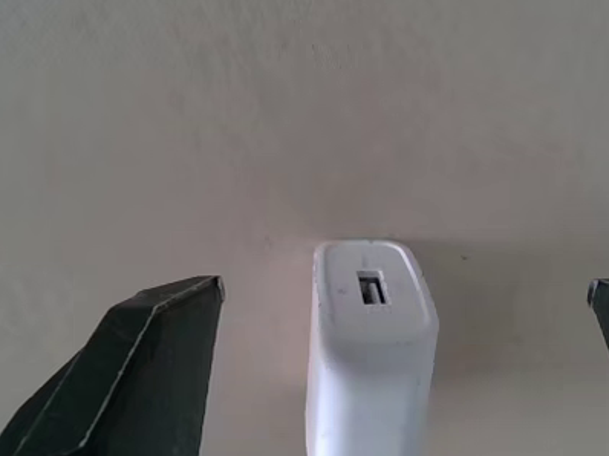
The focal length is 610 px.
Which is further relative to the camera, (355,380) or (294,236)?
(294,236)

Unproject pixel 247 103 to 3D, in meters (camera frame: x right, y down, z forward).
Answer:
(-0.012, -0.027, 0.132)

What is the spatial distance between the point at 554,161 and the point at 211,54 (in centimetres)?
8.1

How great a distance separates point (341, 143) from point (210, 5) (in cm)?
3.9

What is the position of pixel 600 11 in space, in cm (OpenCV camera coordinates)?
(6.3, -4.7, 12.5)

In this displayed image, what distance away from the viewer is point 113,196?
0.14m

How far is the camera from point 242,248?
0.478ft

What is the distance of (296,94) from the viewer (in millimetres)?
131

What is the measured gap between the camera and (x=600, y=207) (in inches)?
5.66

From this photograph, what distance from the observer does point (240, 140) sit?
5.31 inches

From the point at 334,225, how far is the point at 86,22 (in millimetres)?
67

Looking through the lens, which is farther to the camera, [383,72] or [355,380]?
[383,72]

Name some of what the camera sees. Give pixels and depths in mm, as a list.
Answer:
- white charger (368, 386): 99 mm

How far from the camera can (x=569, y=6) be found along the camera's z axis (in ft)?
0.41

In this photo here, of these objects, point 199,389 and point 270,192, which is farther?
point 270,192

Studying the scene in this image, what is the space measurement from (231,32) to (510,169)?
70 mm

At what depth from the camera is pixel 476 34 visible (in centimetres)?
12.7

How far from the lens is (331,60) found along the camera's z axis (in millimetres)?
128
